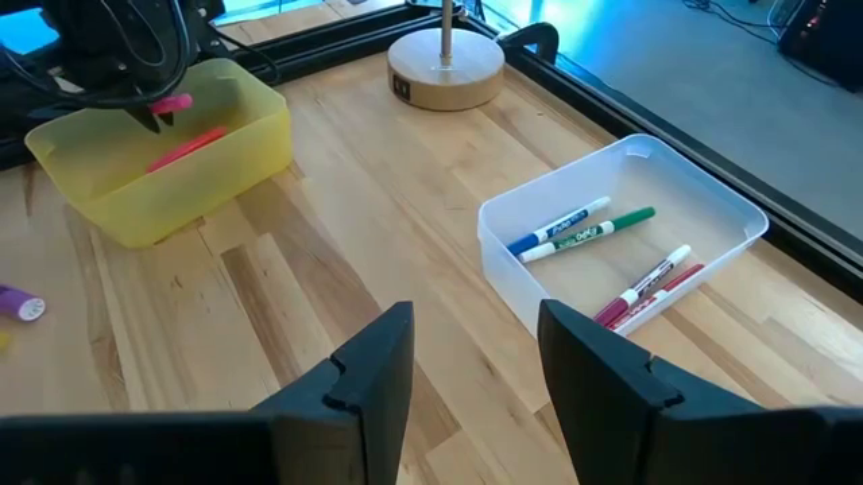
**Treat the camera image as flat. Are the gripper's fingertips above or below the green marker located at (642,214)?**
In the camera image, the gripper's fingertips are below the green marker located at (642,214).

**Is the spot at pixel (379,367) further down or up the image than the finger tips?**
The spot at pixel (379,367) is further down in the image.

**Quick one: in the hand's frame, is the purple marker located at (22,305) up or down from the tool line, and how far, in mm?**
Go 99 mm down.

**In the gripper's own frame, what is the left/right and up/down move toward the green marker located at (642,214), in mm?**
It's 167 mm right and 56 mm down in the gripper's frame.

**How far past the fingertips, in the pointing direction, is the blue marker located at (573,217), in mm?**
Looks like 268 mm.

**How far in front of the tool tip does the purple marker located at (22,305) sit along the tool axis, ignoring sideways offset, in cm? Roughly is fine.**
About 18 cm.

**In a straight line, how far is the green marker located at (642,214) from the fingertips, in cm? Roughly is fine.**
roughly 32 cm

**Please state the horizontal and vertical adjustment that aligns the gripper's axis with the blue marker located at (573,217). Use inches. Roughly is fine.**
To line the gripper up with the blue marker located at (573,217) in its own frame, it should move 4 in right and 2 in down.

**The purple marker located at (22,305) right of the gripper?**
No.

